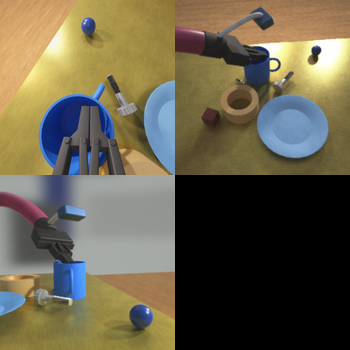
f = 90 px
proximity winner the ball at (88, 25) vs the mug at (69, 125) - the mug
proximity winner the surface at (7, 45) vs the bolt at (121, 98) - the bolt at (121, 98)
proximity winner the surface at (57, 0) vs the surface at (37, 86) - the surface at (37, 86)
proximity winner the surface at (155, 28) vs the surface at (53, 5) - the surface at (155, 28)
